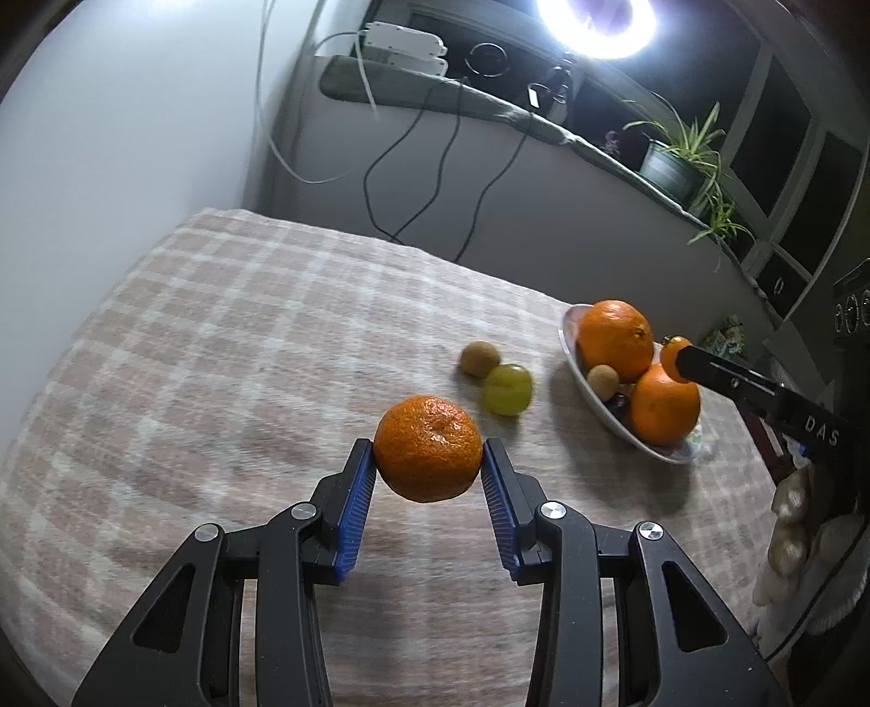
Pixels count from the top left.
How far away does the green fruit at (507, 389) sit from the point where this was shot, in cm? 20.1 cm.
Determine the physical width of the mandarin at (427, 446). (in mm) 37 mm.
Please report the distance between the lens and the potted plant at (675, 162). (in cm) 48.9 cm.
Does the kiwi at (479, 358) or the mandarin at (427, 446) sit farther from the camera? The kiwi.
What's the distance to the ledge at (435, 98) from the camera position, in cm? 40.7 cm.
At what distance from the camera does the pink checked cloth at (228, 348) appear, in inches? 7.0 in.
